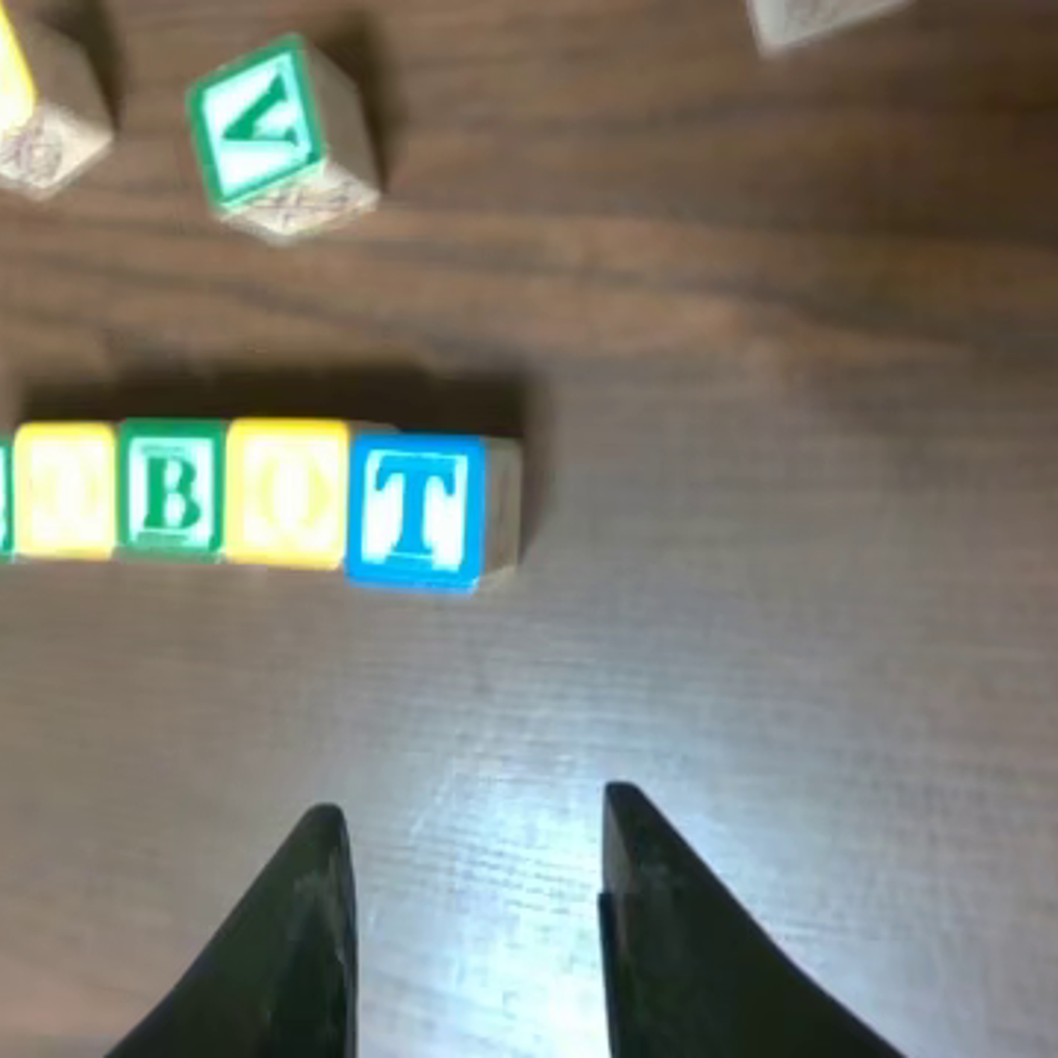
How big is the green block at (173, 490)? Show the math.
Real size ≈ 3.1 cm
Edge pixels: (173, 421), (173, 556)
Size in pixels = 556 − 421 = 135 px
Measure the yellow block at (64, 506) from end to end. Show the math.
Real size ≈ 3.2 cm
Edge pixels: (64, 424), (64, 556)
Size in pixels = 556 − 424 = 132 px
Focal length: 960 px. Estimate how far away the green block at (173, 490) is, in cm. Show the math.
Distance = focal length × real size ÷ size in pixels = 960 × 3.1 ÷ 135 = 22.0 cm
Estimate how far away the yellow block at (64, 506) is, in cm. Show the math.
Distance = focal length × real size ÷ size in pixels = 960 × 3.2 ÷ 132 = 23.3 cm
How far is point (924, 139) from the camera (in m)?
0.188
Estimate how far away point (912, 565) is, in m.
0.193
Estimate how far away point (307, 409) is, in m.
0.238
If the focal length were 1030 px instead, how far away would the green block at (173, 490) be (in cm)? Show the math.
Distance = focal length × real size ÷ size in pixels = 1030 × 3.1 ÷ 135 = 23.7 cm
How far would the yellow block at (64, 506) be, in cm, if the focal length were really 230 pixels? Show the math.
Distance = focal length × real size ÷ size in pixels = 230 × 3.2 ÷ 132 = 5.6 cm
